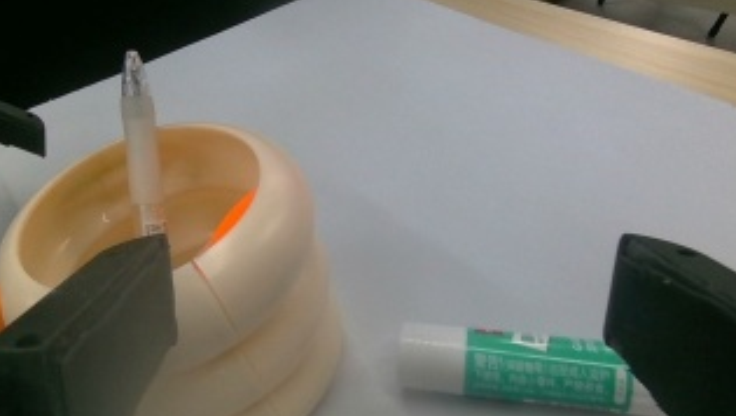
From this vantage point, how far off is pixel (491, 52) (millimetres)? 399
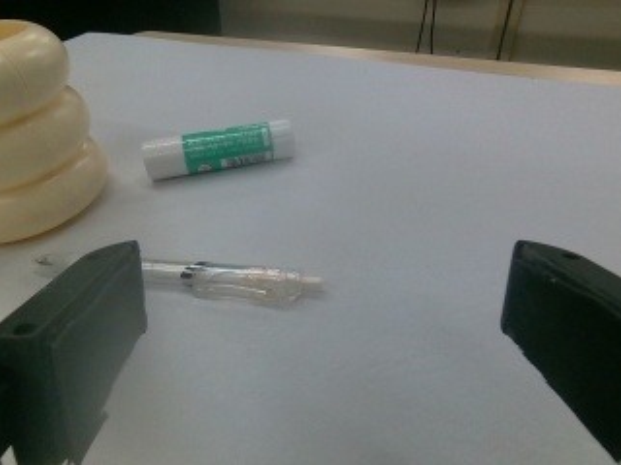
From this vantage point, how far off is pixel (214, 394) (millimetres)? 153
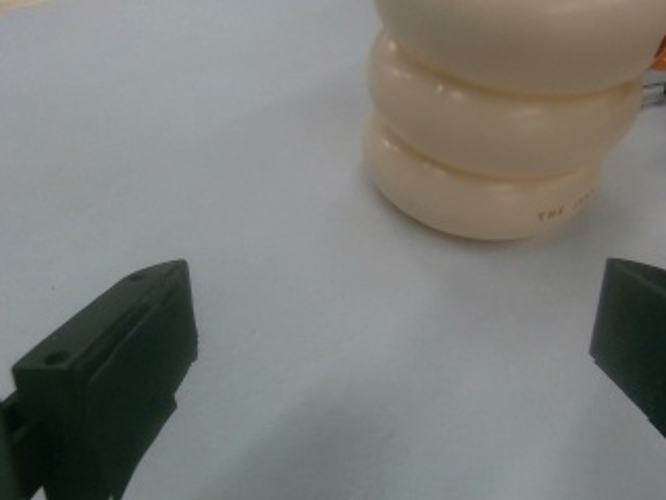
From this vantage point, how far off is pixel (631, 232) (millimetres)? 191
